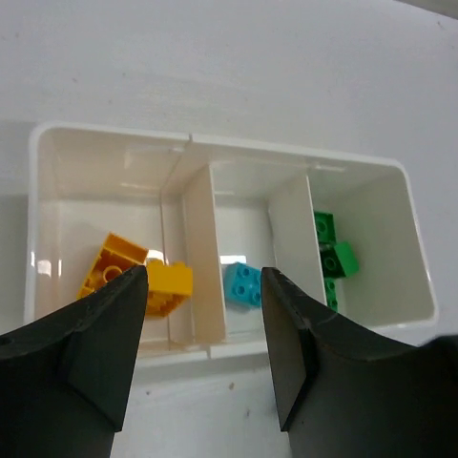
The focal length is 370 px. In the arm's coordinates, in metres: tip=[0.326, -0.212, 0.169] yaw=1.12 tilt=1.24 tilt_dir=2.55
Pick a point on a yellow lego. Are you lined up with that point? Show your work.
Yellow lego: at (171, 283)
Spot straight below the gripper: (135, 317)
Offset right in the picture ≈ 0.014 m
Offset up in the picture ≈ 0.018 m
Picture right, in the arm's axes = (cos(yaw), sin(yaw)) = (cos(1.12), sin(1.12)) = (0.436, 0.900)
Picture up, in the arm's axes = (-sin(yaw), cos(yaw)) = (-0.900, 0.436)
Move = offset right × picture right + offset up × picture up = 0.014 × (0.436, 0.900) + 0.018 × (-0.900, 0.436) = (-0.010, 0.020) m
New position = tip + move = (0.326, -0.212) + (-0.010, 0.020) = (0.316, -0.192) m
Distance to move = √((-0.010)² + 0.020²) = 0.022 m
Lined up (within 0.02 m)? 0.022 ≥ 0.02, so no
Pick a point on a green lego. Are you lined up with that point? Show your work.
Green lego: at (339, 261)
Spot straight below the gripper: (135, 317)
Offset right in the picture ≈ 0.176 m
Offset up in the picture ≈ 0.053 m
Picture right, in the arm's axes = (cos(yaw), sin(yaw)) = (cos(1.12), sin(1.12)) = (0.436, 0.900)
Picture up, in the arm's axes = (-sin(yaw), cos(yaw)) = (-0.900, 0.436)
Move = offset right × picture right + offset up × picture up = 0.176 × (0.436, 0.900) + 0.053 × (-0.900, 0.436) = (0.029, 0.182) m
New position = tip + move = (0.326, -0.212) + (0.029, 0.182) = (0.355, -0.030) m
Distance to move = √(0.029² + 0.182²) = 0.184 m
Lined up (within 0.02 m)? 0.184 ≥ 0.02, so no
